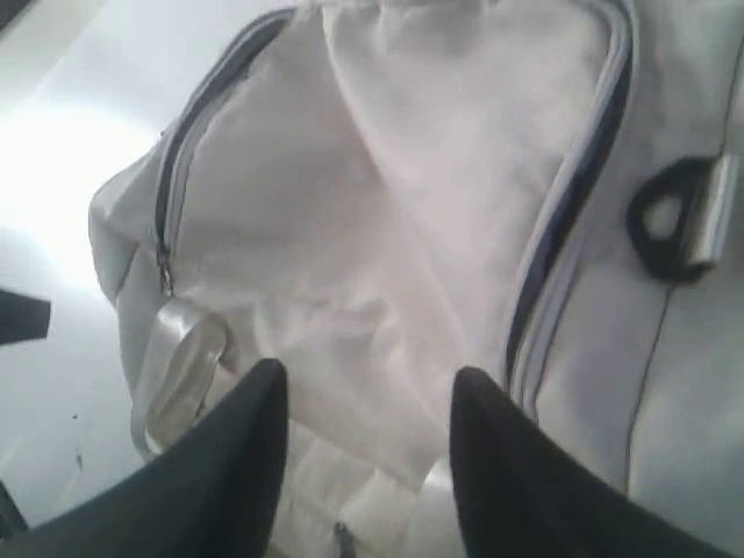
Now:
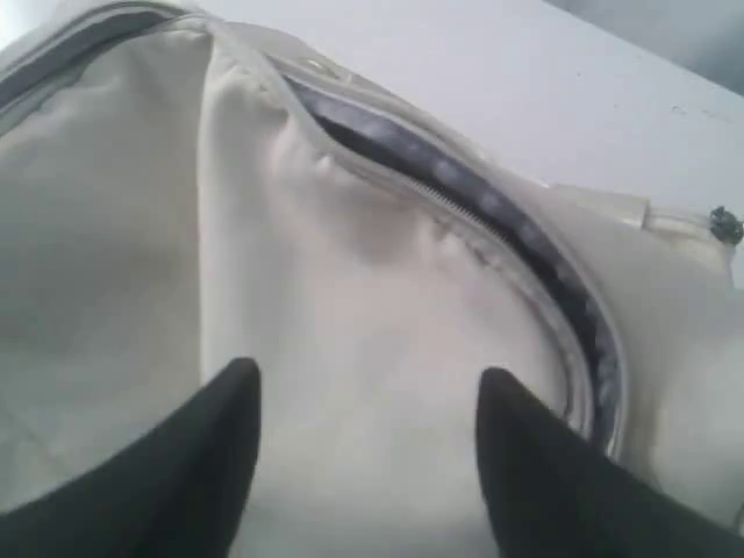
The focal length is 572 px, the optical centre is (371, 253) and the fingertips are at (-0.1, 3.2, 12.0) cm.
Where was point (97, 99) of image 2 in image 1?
[260, 78]
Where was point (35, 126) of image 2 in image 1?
[230, 104]
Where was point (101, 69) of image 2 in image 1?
[257, 63]
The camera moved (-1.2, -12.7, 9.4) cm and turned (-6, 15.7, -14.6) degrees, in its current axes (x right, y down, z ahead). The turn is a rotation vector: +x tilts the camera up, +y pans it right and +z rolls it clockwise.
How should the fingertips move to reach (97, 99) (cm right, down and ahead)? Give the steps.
Same point in image 1: (260, 78)
Lens distortion: small
With the camera's turn undone = (260, 78) rotated by (6, -15.7, 14.6) degrees = (141, -56)
Disparity in y = -56 − 99 = -155 px
Pixels from centre = -56 − 253 = -309 px
Depth = (focal length × move down − pixels from centre × move ahead) / disparity = (572 × (-12.7) − (-309) × 9.4) / (-155) = (-7264.4 − (-2904.6)) / (-155) = -4359.8 / (-155) = 28.1 cm
Right of the camera ≈ -13.3 cm
Down from the camera ≈ -7.5 cm
Offset = (right, down, depth) − fingertips = (-13.3, -7.5, 28.1) − (-0.1, 3.2, 12.0) = (-13.2, -10.7, 16.1) cm
Would closing now pinch that exact spot? no
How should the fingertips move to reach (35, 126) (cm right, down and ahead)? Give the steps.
Same point in image 1: (230, 104)
Lens distortion: small
With the camera's turn undone = (230, 104) rotated by (6, -15.7, 14.6) degrees = (98, -39)
Disparity in y = -39 − 126 = -165 px
Pixels from centre = -39 − 253 = -292 px
Depth = (focal length × move down − pixels from centre × move ahead) / disparity = (572 × (-12.7) − (-292) × 9.4) / (-165) = (-7264.4 − (-2744.8)) / (-165) = -4519.6 / (-165) = 27.4 cm
Right of the camera ≈ -15.9 cm
Down from the camera ≈ -6.0 cm
Offset = (right, down, depth) − fingertips = (-15.9, -6.0, 27.4) − (-0.1, 3.2, 12.0) = (-15.8, -9.2, 15.4) cm
Would closing now pinch that exact spot? no
